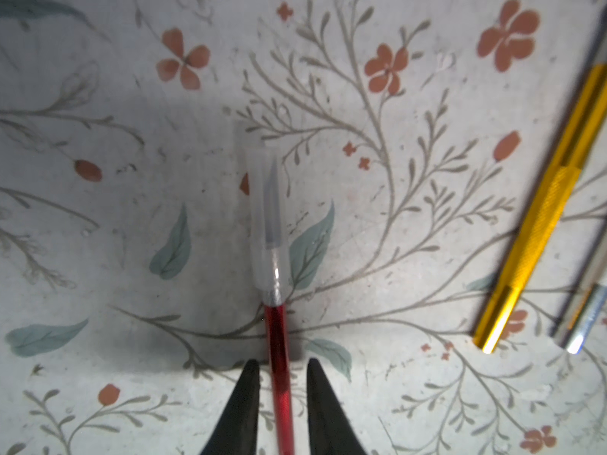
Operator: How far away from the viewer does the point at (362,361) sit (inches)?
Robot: 4.2 inches
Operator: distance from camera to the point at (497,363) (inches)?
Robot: 4.6 inches
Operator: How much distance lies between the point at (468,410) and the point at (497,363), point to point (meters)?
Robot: 0.026 meters
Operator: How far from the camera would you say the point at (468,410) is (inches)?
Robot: 4.9 inches
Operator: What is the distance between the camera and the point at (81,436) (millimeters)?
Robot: 100 millimeters
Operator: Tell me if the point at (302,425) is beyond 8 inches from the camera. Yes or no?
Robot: No
